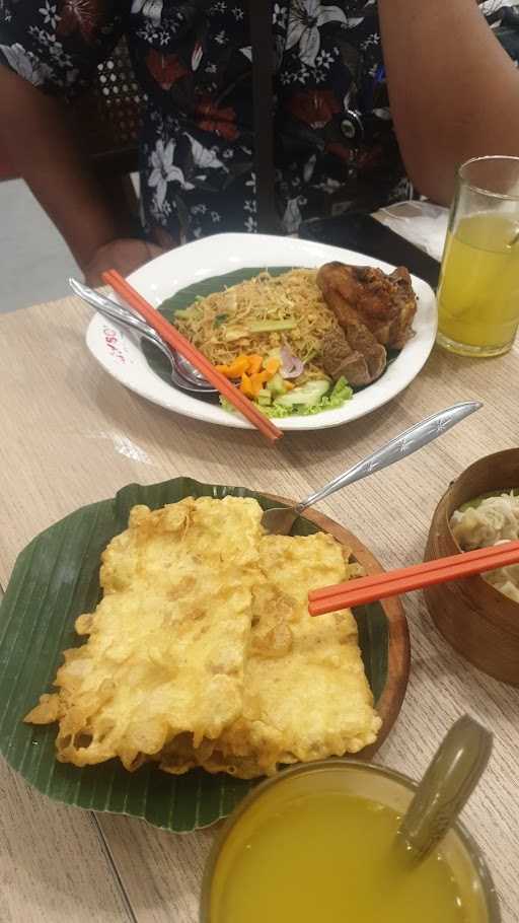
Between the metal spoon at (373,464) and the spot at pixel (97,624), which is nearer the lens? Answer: Pretty sure it's the spot at pixel (97,624).
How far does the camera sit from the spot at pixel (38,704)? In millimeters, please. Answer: Its depth is about 495 millimetres.
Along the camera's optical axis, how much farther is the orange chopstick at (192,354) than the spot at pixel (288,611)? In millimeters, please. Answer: The gap is 196 millimetres.
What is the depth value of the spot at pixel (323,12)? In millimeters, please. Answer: Looks like 941 millimetres.
